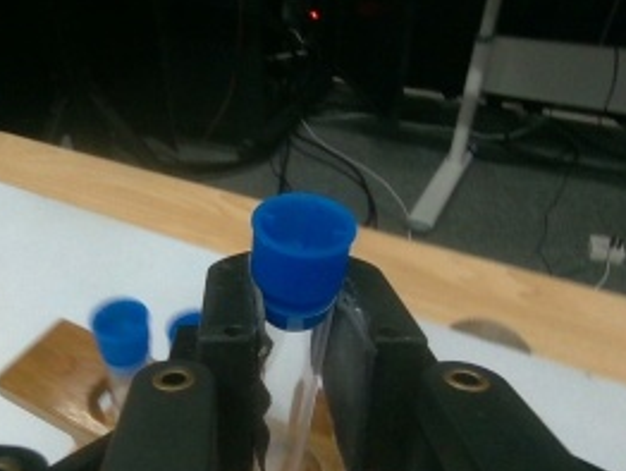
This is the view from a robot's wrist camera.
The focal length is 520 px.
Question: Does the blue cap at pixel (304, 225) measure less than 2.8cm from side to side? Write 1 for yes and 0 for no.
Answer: 1

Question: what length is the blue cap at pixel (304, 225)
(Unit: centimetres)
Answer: 1.9cm, roughly.

